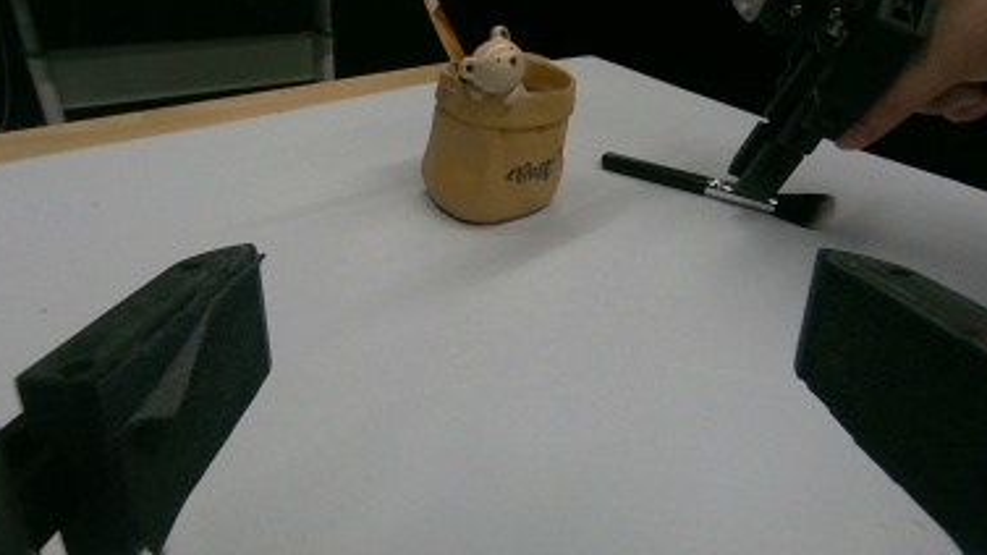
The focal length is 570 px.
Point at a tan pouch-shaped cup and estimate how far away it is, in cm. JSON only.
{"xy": [493, 158], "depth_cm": 30.6}
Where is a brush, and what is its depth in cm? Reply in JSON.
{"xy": [805, 208], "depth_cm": 36.5}
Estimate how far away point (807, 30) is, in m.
0.308
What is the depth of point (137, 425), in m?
0.060
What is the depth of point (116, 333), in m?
0.064
